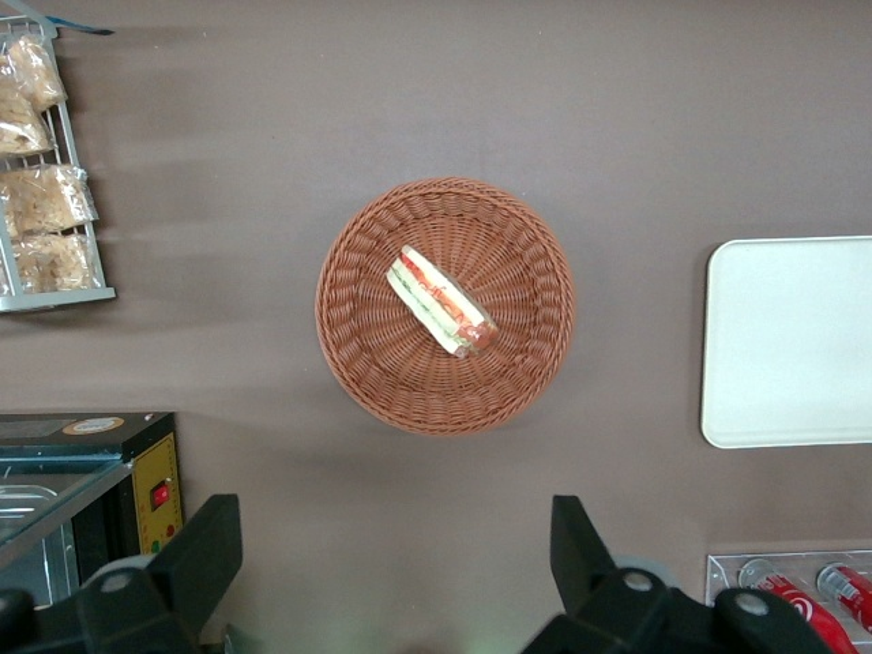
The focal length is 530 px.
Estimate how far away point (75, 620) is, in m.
0.09
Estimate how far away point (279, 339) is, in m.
0.63
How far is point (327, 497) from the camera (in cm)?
65.8
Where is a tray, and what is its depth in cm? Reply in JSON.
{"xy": [788, 312], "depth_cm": 62.7}
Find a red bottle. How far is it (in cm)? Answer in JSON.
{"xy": [758, 575], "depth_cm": 68.4}
